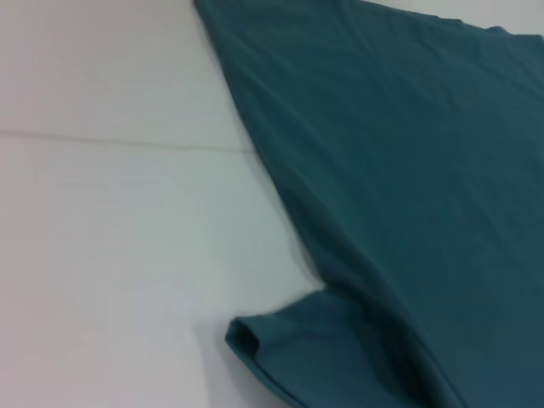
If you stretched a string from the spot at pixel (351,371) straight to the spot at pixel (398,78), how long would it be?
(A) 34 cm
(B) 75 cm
(A) 34 cm

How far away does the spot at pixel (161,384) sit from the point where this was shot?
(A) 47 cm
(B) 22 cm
(B) 22 cm

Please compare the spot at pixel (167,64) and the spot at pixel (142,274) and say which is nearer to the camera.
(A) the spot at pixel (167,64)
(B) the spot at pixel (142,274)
(B) the spot at pixel (142,274)

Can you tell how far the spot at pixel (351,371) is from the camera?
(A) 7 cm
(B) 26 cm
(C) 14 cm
(B) 26 cm

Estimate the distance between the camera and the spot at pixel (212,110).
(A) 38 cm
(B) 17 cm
(A) 38 cm

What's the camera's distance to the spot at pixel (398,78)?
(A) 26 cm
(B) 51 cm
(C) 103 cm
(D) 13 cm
(B) 51 cm

